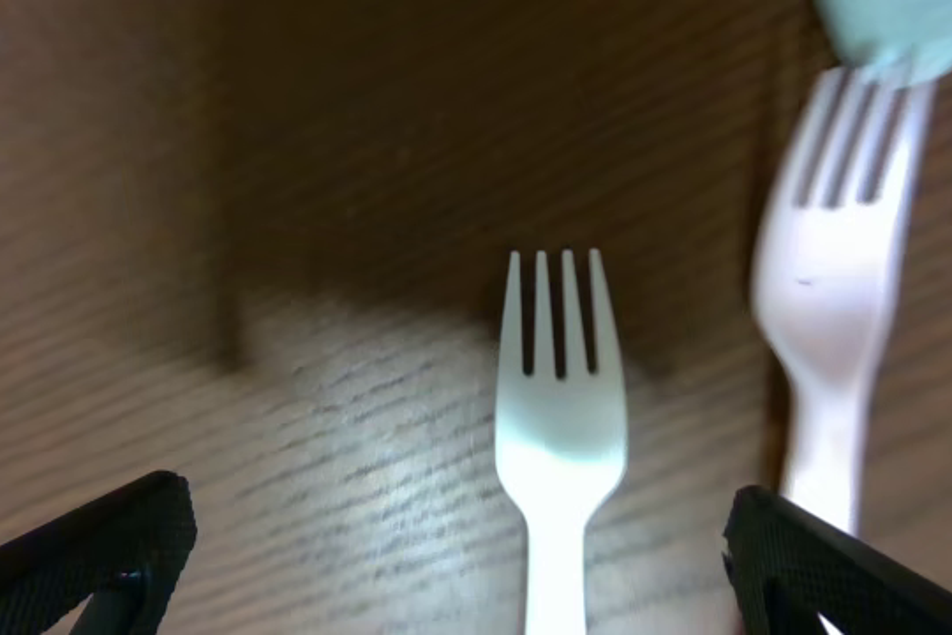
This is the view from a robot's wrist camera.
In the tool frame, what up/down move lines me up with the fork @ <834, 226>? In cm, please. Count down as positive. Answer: -4.1
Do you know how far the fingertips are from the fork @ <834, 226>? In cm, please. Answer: 9.0
